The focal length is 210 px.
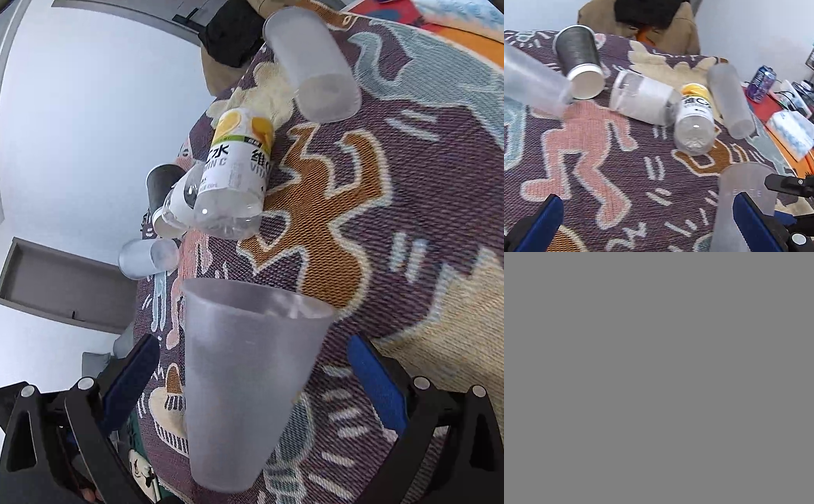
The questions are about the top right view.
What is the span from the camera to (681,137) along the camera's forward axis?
30.3 centimetres

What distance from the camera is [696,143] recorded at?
309mm

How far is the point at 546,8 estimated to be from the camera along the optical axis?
1.275 metres

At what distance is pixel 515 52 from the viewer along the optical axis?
24.6cm

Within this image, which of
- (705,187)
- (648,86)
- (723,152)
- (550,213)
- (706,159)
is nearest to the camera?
(550,213)

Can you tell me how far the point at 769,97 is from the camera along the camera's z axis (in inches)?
28.52

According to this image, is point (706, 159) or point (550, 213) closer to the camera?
point (550, 213)

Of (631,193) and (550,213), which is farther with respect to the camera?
(631,193)

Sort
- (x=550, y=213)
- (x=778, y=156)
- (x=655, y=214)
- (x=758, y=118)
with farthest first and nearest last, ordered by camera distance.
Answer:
(x=758, y=118), (x=778, y=156), (x=655, y=214), (x=550, y=213)

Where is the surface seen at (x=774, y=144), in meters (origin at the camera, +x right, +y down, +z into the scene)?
(0.279, 0.042, 0.460)

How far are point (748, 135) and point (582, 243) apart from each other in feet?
1.176

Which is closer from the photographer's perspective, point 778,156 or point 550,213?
point 550,213

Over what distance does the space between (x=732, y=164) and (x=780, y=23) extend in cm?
107.5

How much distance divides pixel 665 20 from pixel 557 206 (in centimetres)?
93.8

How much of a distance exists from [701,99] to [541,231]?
0.994ft

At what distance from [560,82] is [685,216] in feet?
0.782

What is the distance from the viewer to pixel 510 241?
59 mm

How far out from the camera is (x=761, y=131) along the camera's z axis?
1.570 ft

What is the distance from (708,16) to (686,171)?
1629mm

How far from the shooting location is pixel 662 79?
0.486 m

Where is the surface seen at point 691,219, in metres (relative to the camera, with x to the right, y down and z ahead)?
(0.041, 0.114, 0.242)

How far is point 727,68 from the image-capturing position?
0.486 m

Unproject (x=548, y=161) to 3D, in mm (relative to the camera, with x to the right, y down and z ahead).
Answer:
(-132, 42, 227)
